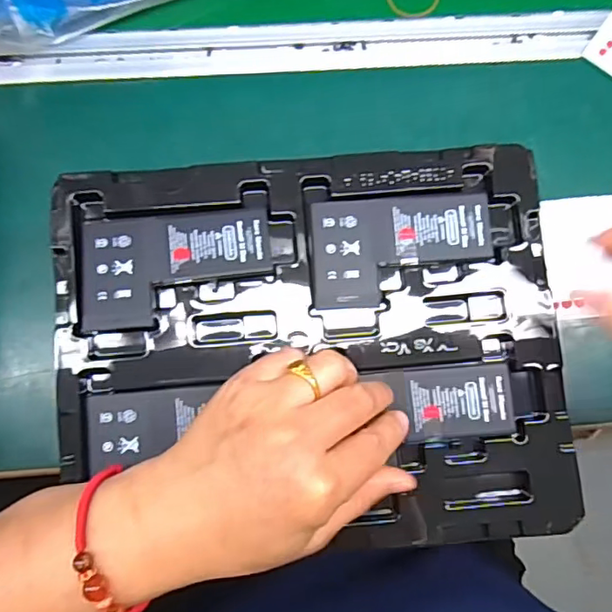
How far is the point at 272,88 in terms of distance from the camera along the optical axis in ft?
1.452

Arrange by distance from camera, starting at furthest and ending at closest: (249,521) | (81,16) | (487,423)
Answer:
(81,16), (487,423), (249,521)

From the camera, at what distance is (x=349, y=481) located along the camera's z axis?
9.19 inches

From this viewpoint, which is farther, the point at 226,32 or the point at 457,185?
the point at 226,32

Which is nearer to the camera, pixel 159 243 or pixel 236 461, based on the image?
pixel 236 461

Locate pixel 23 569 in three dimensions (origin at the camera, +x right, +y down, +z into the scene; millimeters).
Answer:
(-124, 116, 241)

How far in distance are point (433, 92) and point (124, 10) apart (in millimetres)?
254

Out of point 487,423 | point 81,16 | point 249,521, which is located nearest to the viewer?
point 249,521

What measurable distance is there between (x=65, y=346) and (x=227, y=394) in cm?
10.4

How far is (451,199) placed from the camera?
317 millimetres

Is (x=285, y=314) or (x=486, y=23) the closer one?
(x=285, y=314)

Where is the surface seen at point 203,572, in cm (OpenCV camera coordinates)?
(-4.4, 11.5, 23.6)

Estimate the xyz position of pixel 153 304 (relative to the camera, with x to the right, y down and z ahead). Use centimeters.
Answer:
(-8.4, -0.1, 30.0)

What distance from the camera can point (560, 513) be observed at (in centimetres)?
29.2

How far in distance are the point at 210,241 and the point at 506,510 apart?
8.62 inches

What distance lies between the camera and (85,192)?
12.05 inches

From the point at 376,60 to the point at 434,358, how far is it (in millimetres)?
272

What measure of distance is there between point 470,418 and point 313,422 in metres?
0.114

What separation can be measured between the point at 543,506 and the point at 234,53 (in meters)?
0.400

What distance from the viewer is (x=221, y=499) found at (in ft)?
0.751

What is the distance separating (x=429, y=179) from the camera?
313 mm

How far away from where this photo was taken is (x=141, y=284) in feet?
0.986

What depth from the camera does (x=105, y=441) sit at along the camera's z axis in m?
0.294
